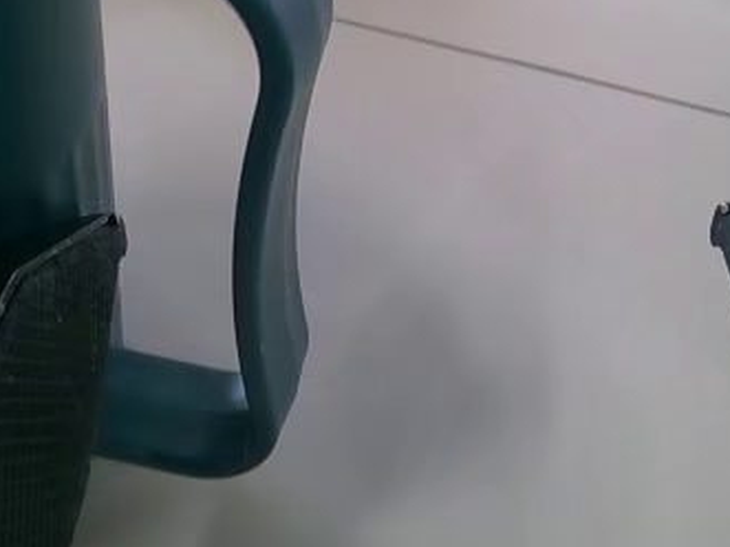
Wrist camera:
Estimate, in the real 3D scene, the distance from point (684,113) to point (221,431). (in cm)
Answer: 16.6 centimetres.
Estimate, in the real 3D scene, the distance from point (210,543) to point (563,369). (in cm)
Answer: 6.6 centimetres.
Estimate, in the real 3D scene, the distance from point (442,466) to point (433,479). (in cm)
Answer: 0.3 centimetres.
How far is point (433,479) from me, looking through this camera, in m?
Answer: 0.132 metres.
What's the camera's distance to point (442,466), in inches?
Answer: 5.3 inches.
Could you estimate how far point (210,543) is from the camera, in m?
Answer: 0.121 metres.
